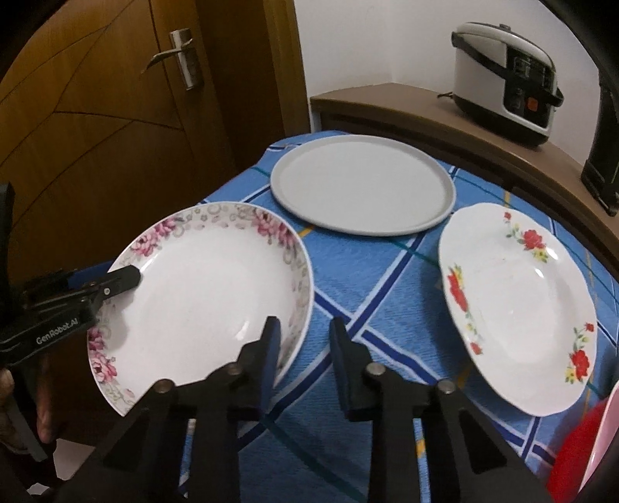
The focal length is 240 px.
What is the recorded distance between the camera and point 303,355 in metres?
0.133

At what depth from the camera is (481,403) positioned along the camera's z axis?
0.094 metres

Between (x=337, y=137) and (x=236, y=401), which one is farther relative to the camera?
(x=337, y=137)

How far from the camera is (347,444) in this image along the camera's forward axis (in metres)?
0.095

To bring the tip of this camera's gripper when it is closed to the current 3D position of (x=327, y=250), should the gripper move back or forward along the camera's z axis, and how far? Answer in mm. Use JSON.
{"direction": "forward", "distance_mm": 55}

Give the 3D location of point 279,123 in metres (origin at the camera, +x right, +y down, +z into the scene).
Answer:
(-0.040, -0.255, 0.371)

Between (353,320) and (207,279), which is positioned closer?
(353,320)

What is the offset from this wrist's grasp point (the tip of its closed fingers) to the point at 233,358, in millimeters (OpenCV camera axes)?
(-43, 20, 2)

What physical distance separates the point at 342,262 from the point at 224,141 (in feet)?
1.647

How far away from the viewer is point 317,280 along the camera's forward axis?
0.548ft

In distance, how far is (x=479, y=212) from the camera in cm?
15.7

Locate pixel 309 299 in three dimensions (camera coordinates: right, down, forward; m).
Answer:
(0.004, 0.018, 0.122)

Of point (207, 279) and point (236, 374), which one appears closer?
point (236, 374)

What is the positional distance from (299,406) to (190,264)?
13.9 centimetres

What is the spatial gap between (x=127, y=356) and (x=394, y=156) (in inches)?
13.97

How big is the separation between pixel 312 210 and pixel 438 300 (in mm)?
132

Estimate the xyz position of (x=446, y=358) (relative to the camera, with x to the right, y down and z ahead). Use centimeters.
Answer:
(8.8, 5.7, 11.8)

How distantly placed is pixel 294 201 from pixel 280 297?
0.360ft

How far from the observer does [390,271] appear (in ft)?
0.541

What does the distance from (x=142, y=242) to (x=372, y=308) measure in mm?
196

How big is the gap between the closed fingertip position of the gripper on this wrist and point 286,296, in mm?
27

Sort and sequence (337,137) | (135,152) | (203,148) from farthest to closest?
(203,148), (135,152), (337,137)

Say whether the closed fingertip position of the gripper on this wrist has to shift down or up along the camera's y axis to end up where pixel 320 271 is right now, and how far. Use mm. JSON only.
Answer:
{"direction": "up", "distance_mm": 32}

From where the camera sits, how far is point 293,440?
0.100m

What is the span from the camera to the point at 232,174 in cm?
57.6

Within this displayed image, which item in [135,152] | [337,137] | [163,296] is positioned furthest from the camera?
[135,152]

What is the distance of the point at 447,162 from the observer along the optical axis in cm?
28.9
